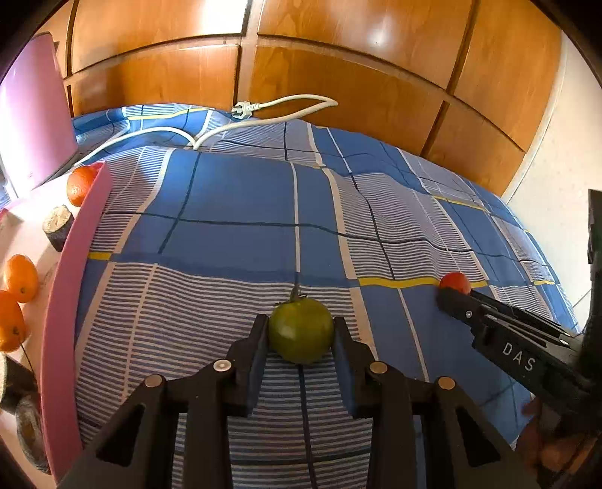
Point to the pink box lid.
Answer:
[34,112]

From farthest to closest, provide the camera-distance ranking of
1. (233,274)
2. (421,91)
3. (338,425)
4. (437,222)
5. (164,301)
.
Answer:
1. (421,91)
2. (437,222)
3. (233,274)
4. (164,301)
5. (338,425)

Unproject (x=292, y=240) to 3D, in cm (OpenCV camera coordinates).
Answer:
(-0.5, -1.6, 17.1)

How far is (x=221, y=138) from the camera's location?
0.877 feet

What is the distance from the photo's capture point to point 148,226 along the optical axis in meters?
0.150

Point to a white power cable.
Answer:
(259,122)

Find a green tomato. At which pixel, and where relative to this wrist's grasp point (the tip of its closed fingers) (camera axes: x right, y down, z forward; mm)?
(301, 329), offset (1, -5, -31)

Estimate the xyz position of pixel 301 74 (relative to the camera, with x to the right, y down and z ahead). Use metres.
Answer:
(0.004, -0.306, 0.285)

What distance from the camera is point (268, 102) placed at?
1.044ft

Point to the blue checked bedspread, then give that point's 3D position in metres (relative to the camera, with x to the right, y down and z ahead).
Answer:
(240, 210), at (-0.047, -0.042, 0.181)

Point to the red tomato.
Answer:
[455,282]

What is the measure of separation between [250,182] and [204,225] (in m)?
0.064

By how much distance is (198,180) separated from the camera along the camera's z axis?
0.189 m

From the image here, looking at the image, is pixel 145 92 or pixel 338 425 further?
pixel 145 92

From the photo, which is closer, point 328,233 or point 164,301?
point 164,301

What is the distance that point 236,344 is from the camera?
93 mm

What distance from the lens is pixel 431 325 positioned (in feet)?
0.468

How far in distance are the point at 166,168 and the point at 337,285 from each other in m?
0.195

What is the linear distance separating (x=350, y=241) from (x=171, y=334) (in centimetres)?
14.7

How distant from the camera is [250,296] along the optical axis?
0.134 metres

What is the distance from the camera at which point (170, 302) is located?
0.387 feet

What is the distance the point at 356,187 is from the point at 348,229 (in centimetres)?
7.8
